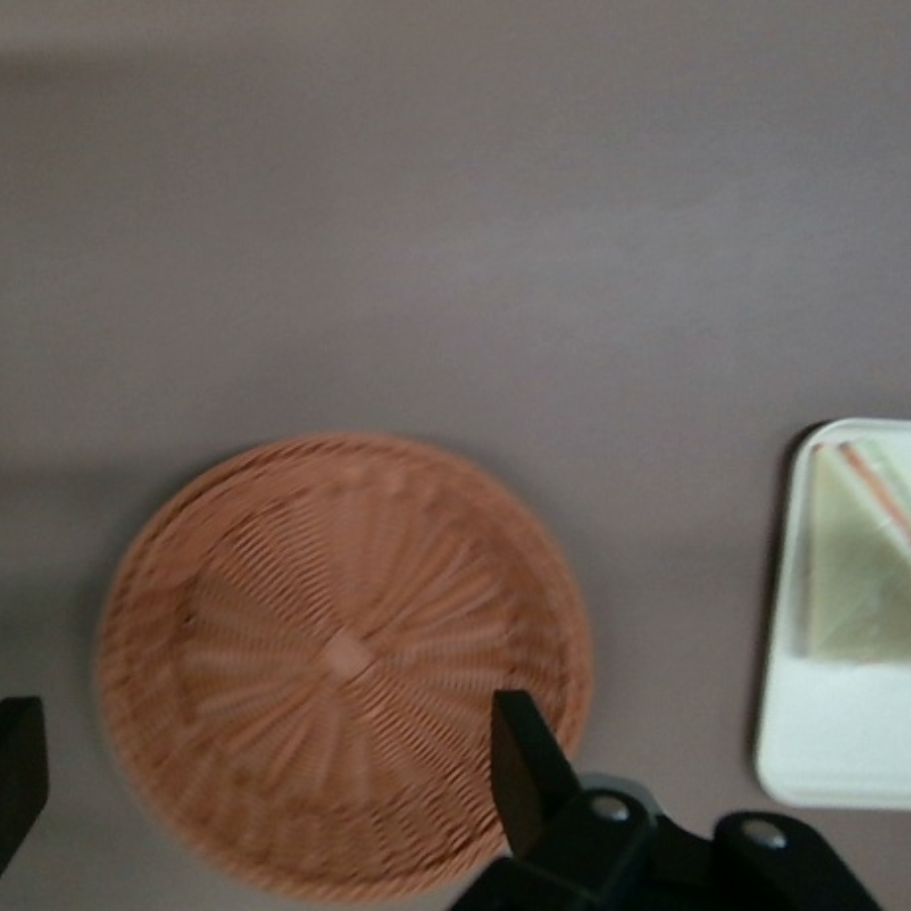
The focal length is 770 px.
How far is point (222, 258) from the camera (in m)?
0.48
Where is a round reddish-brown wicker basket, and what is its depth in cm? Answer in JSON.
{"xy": [321, 612], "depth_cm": 49.8}
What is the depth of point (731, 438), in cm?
49.9
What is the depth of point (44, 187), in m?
0.47
